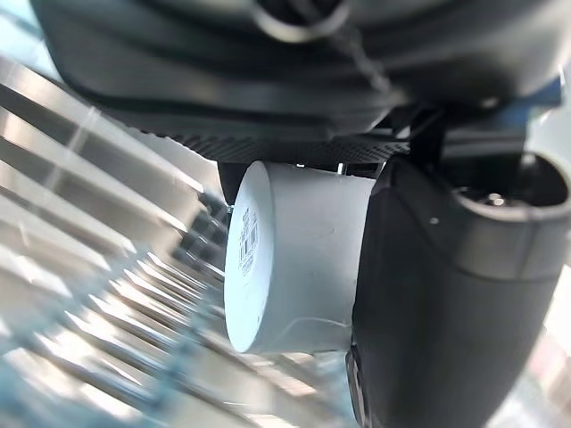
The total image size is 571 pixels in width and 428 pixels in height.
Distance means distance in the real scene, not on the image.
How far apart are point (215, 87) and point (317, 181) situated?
42mm

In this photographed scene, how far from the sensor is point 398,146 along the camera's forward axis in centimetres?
6.9

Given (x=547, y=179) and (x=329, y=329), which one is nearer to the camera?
(x=547, y=179)

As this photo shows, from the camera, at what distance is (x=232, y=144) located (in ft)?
0.243

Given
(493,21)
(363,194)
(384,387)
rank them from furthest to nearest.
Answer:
(363,194)
(384,387)
(493,21)

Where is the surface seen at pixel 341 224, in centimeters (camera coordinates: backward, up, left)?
(-7.4, 0.1, -1.2)

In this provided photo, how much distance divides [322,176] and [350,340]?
0.049 m

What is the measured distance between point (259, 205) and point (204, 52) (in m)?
0.044

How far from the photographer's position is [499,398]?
51mm

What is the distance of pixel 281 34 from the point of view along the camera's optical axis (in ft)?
0.128

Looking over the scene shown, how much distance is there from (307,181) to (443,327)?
5.1 cm

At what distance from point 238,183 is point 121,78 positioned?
6.2 centimetres

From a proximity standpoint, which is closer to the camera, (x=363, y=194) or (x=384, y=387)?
(x=384, y=387)

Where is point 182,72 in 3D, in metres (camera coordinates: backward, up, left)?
(-0.044, 0.026, 0.019)

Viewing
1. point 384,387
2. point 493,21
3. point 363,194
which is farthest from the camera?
point 363,194

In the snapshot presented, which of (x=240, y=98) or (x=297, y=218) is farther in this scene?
(x=297, y=218)

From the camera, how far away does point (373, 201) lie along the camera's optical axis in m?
0.061

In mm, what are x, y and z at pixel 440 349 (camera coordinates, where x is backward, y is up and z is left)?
(-50, -23, -27)

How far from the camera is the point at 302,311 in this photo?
71 millimetres

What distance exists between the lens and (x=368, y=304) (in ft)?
0.216

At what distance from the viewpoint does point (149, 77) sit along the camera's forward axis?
4.6 cm

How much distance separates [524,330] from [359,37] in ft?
0.177

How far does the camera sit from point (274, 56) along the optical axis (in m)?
0.041
